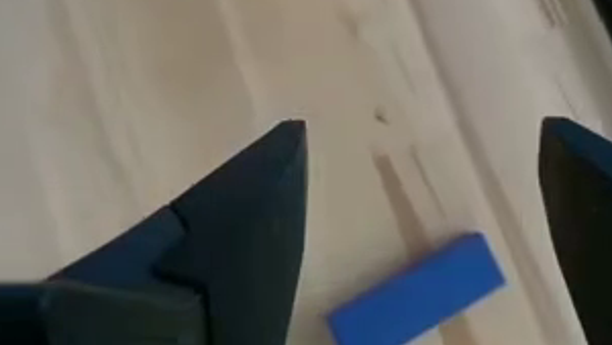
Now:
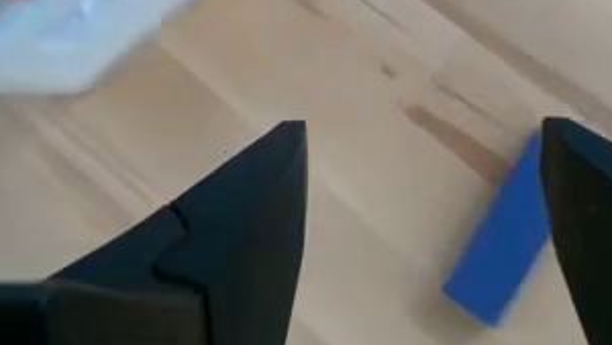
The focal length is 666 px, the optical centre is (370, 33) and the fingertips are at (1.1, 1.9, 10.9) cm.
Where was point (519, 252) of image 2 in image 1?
[412, 320]
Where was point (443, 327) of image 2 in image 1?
out of view
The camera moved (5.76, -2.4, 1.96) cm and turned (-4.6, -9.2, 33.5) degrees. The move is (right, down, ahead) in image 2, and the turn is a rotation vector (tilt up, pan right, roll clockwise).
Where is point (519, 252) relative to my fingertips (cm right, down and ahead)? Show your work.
Same point in image 1: (412, 320)
Lens distortion: small
Without the rotation = (412, 320) rotated by (4.6, 9.2, -33.5) degrees = (653, 170)
Disparity in x = 653 - 519 = 134 px
Pixels from centre = 653 - 370 = 283 px
Depth = (focal length · move right - pixels from centre · move ahead) / disparity = (666 · 5.76 - 283 · 1.96) / 134 = (3836.16 - 554.68) / 134 = 3281.48 / 134 = 24.5 cm
Right of the camera = (x - centre x) · depth / focal length = (519 - 370) · 24.5 / 666 = 5.5 cm
Down from the camera = (y - centre y) · depth / focal length = (252 - 33) · 24.5 / 666 = 8.1 cm
From the fingertips = (right, down, depth) - fingertips = (5.5, 8.1, 24.5) - (1.1, 1.9, 10.9) = (4.4, 6.2, 13.6) cm
Would closing now pinch that exact spot? no
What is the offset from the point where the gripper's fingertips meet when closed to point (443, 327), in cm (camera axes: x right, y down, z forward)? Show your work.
Same point in image 1: out of view, so can't triangulate
Estimated depth ≈ 26.0 cm
Right of the camera = (x - centre x) · depth / focal length = (443 - 370) · 26.0 / 666 = 2.8 cm
Down from the camera = (y - centre y) · depth / focal length = (327 - 33) · 26.0 / 666 = 11.5 cm
From the fingertips = (right, down, depth) - fingertips = (2.8, 11.5, 26.0) - (1.1, 1.9, 10.9) = (1.7, 9.6, 15.1) cm
Would closing now pinch that exact spot? no
